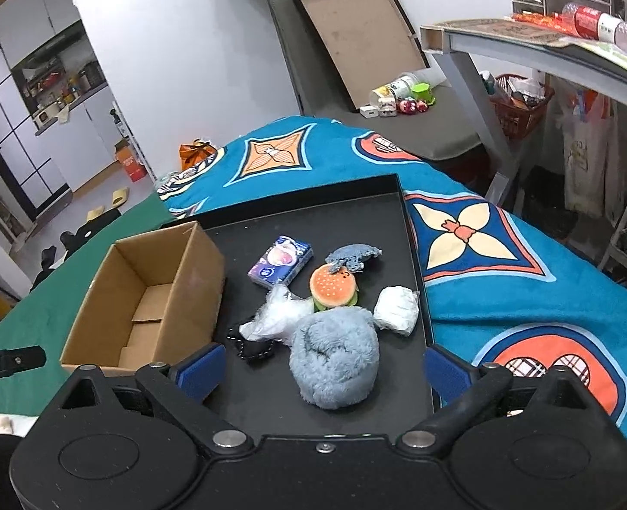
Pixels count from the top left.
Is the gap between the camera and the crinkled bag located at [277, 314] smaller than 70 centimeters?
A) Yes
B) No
A) Yes
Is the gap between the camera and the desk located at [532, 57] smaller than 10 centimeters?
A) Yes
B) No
B) No
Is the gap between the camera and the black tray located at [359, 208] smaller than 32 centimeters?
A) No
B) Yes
A) No
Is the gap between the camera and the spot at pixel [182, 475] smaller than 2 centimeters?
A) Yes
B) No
B) No
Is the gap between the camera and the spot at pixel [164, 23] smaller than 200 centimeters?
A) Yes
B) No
A) Yes
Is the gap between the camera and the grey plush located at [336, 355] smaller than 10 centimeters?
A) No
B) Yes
A) No
